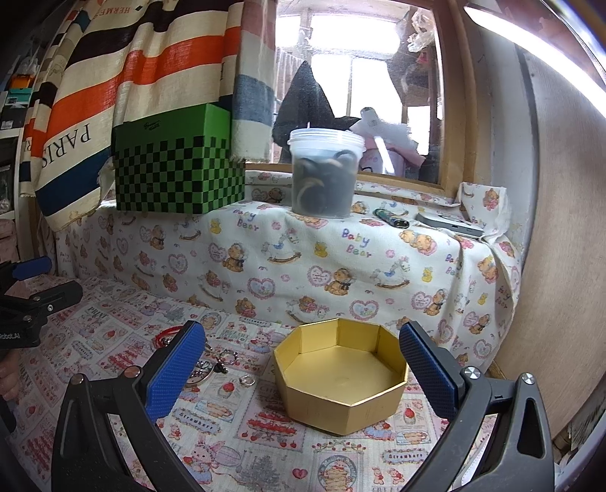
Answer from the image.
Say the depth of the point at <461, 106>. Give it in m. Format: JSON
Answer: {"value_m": 0.298}
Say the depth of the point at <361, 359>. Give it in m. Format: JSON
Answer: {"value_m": 0.231}
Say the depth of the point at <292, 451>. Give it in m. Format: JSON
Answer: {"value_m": 0.129}
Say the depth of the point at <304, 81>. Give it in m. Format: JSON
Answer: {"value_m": 0.475}
